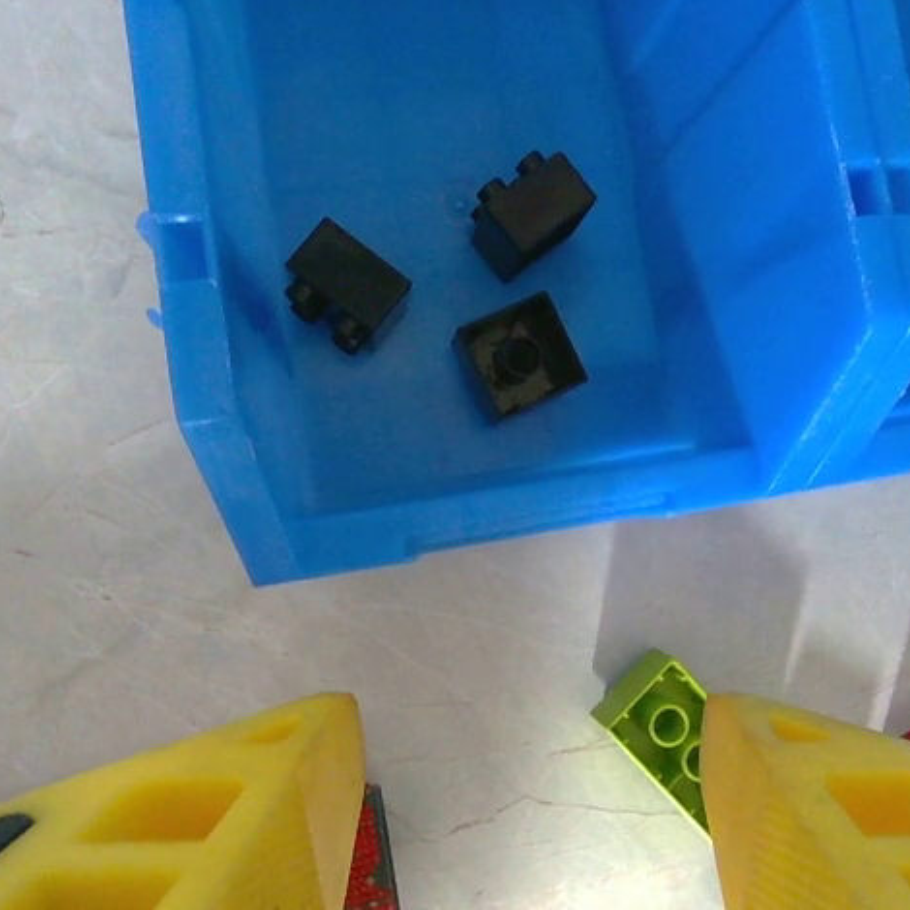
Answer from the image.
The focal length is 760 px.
Tell me the sideways distance I'd have to cover to line up with the green brick. Roughly is fine.
Answer:
It comes to 4 cm right.
How far into the scene is the green brick, counting from the camera? Roughly is fine.
Answer:
The camera is 24 cm from the green brick.
